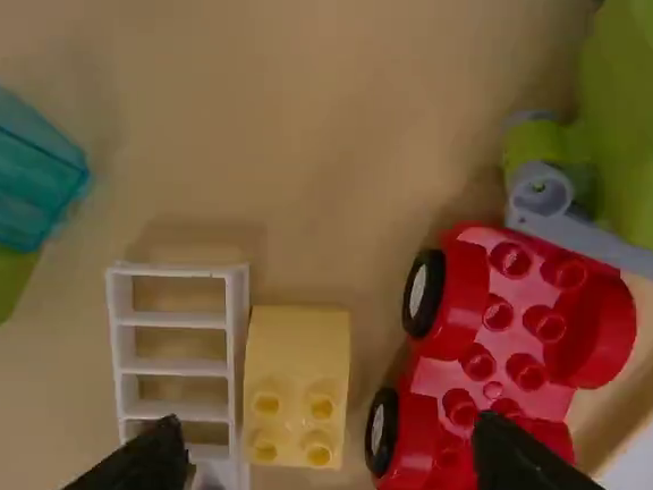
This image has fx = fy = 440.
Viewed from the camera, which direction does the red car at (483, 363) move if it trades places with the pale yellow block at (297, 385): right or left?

left

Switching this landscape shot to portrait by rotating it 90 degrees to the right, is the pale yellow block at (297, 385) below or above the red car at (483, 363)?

above

